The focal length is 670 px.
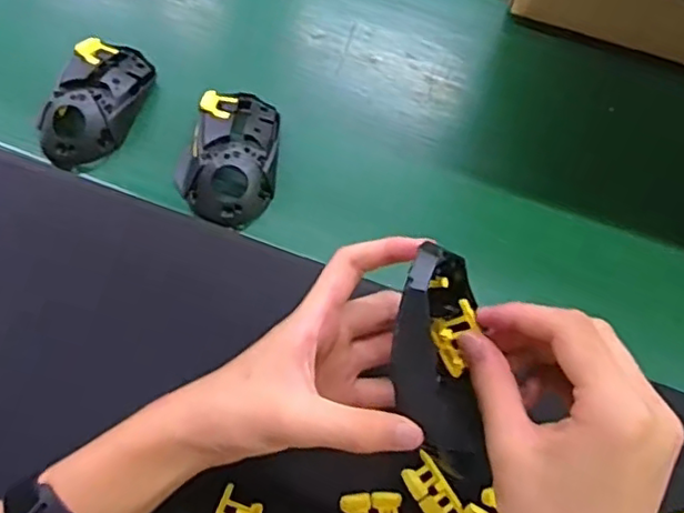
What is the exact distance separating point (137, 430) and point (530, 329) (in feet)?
0.672

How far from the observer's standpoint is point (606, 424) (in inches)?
11.47

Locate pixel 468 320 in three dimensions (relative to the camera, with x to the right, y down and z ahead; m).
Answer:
(0.065, 0.033, 0.355)

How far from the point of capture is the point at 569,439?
299 mm

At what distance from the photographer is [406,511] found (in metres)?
0.401

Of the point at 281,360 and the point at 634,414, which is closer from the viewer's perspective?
the point at 634,414

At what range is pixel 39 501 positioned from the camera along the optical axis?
0.326 m

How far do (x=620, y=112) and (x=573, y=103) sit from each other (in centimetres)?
4.0

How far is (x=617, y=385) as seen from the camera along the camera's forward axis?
29.7 cm

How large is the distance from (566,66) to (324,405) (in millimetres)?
446

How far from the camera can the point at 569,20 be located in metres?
0.583

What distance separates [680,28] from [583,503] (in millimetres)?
433

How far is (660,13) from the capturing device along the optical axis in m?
0.560

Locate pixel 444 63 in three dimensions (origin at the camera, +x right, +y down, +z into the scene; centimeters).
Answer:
(8.9, -16.9, 59.0)

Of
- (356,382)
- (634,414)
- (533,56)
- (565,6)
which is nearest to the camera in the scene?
(634,414)

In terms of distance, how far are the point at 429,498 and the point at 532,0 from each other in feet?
1.386

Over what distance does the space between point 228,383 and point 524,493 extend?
14.9cm

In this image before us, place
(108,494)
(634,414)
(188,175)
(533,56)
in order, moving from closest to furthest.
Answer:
(634,414)
(108,494)
(188,175)
(533,56)

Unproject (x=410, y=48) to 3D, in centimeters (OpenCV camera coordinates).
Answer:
(6.0, -18.4, 59.5)

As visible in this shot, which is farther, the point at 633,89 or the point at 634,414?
the point at 633,89

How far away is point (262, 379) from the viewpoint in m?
0.335

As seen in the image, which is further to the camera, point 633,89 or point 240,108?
point 633,89

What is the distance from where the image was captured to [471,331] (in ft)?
1.158
